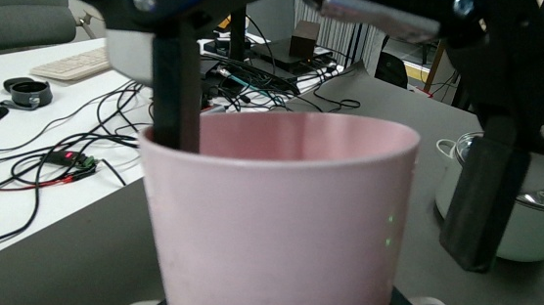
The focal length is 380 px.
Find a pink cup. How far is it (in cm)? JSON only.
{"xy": [279, 240], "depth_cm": 7.7}
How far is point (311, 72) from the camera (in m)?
1.236
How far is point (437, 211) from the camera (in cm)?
75.4
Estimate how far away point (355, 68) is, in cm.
134.6
